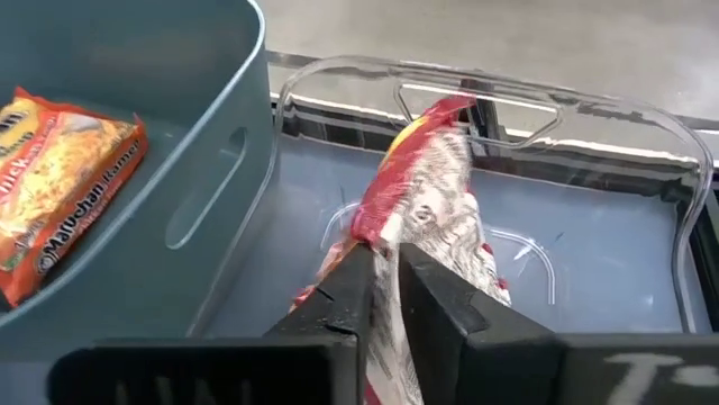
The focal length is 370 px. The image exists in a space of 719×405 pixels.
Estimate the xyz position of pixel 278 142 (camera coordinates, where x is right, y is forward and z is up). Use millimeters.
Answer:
(-61, 278, 44)

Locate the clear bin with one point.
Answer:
[629,259]

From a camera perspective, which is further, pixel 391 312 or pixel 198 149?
pixel 198 149

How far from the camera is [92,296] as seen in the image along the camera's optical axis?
0.372 feet

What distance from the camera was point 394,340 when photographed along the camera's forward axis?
0.104m

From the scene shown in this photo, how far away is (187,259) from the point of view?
15.8 cm

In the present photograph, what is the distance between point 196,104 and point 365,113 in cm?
12.0

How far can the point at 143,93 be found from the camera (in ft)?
0.881

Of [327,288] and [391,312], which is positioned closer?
[327,288]

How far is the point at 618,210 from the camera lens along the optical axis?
0.236 metres

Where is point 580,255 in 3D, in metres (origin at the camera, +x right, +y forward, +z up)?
(0.134, 0.221, -0.033)

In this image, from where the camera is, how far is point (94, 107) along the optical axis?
29.7cm

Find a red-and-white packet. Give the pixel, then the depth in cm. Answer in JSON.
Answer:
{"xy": [433, 192], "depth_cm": 12.5}

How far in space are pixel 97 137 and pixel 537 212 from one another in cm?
29.5

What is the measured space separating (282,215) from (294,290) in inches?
2.09

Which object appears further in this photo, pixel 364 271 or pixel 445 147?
pixel 445 147

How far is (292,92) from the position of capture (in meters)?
0.285

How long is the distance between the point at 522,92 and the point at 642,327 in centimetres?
14.3

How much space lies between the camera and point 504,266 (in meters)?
0.221
